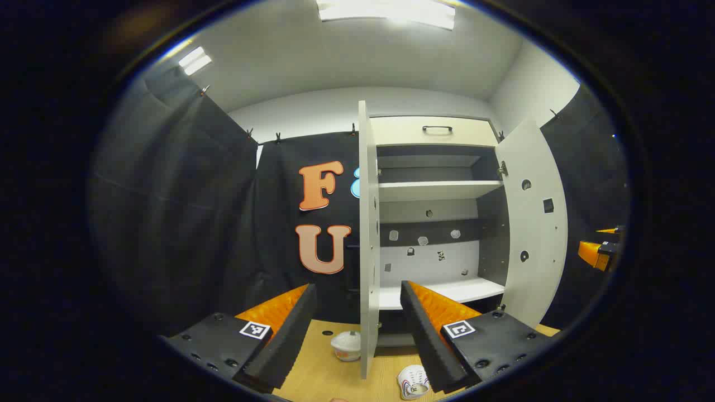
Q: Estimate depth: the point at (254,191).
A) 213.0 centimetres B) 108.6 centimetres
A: B
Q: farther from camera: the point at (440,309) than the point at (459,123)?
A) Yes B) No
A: B
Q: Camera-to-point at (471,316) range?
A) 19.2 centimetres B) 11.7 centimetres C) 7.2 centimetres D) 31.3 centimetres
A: C
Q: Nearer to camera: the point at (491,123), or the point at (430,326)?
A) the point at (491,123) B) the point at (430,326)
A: B
